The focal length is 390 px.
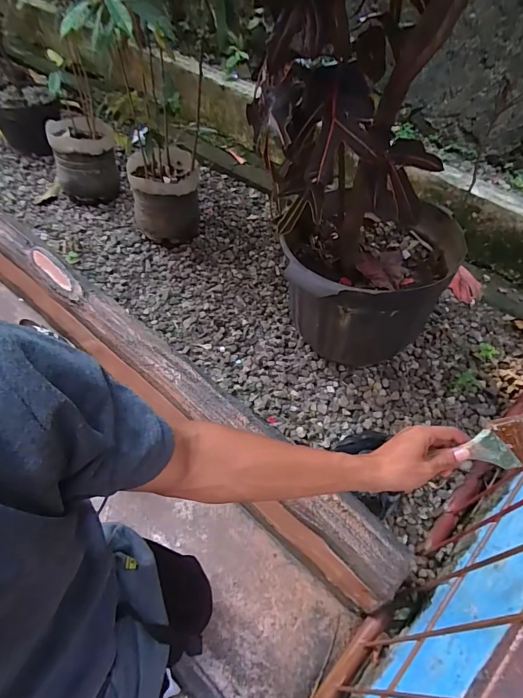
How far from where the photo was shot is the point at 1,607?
21.5 cm

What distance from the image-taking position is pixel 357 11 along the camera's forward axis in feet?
2.315

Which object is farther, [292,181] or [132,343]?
[132,343]

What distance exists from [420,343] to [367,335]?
1.088 ft

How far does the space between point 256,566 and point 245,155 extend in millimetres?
1855

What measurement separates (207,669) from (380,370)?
34.57 inches

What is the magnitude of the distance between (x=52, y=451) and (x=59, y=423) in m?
0.017

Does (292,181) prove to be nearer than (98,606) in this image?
No

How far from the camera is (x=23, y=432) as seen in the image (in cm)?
21.8

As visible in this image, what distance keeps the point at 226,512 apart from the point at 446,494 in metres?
0.600

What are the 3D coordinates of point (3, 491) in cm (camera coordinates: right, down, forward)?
(-14.1, 7.8, 21.2)

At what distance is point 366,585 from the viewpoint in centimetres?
78.5

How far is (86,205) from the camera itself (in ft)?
5.328

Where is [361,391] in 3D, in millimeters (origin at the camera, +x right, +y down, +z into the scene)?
(285, 120, 1108)

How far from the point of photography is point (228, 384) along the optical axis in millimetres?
1102

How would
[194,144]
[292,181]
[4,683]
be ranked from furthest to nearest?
[194,144]
[292,181]
[4,683]

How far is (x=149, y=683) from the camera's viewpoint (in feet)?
1.495

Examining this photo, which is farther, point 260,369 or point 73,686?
point 260,369

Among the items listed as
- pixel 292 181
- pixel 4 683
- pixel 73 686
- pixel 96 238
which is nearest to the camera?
pixel 4 683

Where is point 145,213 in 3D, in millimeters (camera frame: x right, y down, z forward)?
(-422, -493, 1423)

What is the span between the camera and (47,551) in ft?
0.788

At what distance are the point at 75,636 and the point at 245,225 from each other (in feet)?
4.919

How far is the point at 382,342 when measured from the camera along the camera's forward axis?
1019mm
